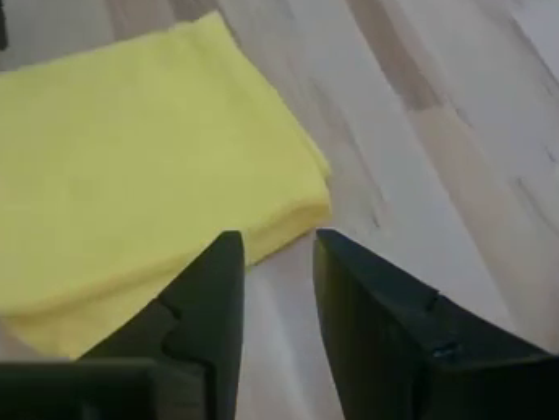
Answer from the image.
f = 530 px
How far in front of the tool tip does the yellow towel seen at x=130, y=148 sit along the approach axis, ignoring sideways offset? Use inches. ~7.4 in.
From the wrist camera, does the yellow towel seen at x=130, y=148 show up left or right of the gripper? Left.
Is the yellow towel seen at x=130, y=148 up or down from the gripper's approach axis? Down.
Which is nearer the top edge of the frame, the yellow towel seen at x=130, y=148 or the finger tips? The yellow towel seen at x=130, y=148.
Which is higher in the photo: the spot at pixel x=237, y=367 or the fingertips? The fingertips.
